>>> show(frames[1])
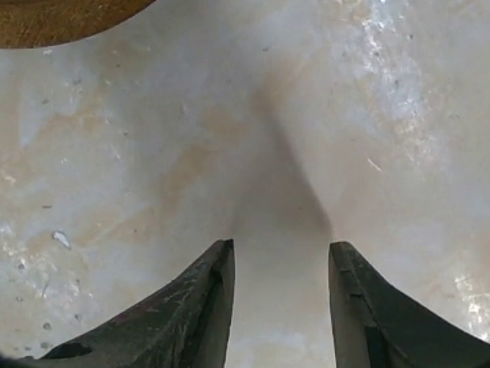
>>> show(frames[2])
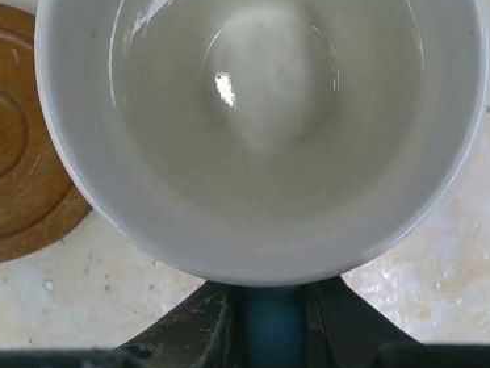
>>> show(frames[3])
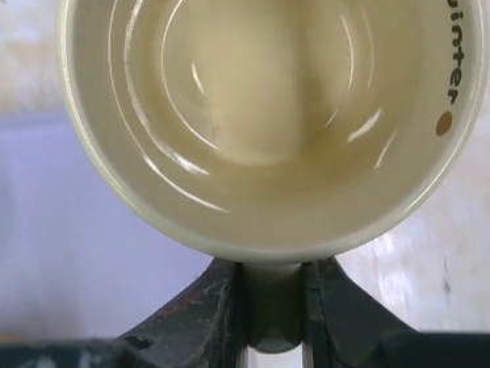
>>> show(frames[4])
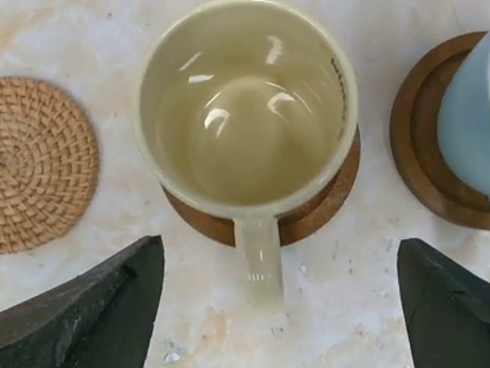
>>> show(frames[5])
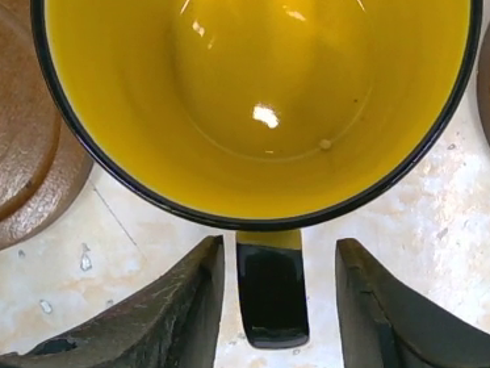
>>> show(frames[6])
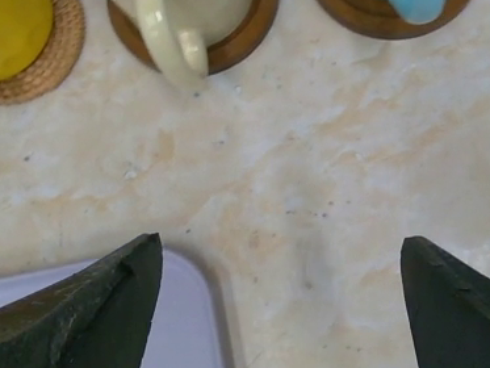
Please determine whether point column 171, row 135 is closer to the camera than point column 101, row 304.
No.
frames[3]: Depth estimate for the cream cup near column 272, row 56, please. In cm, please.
13.8
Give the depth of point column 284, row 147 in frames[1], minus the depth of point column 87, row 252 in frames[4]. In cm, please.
-14.3
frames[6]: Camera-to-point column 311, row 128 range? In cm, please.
30.4
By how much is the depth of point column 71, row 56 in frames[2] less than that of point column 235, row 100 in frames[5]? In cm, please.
7.6
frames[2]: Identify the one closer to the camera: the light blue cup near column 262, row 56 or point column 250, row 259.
point column 250, row 259
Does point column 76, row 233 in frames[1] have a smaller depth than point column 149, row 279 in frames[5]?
Yes.
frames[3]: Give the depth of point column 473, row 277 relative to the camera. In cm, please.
29.2
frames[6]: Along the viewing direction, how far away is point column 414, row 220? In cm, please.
28.2
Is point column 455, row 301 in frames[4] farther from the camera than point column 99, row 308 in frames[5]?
No.
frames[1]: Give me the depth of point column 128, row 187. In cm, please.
14.8
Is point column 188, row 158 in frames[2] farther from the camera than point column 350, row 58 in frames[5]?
No.
